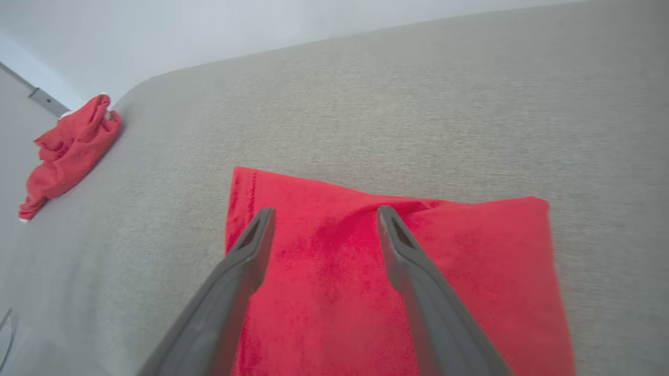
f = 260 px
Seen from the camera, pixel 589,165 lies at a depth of 17.4 centimetres.
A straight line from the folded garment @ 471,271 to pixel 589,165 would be 12.5 centimetres long.
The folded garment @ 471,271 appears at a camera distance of 14.6 centimetres.
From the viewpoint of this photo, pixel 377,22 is 48.5 centimetres away.
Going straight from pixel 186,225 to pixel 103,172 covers 22.9 centimetres.
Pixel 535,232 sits 14.8 centimetres from the camera.
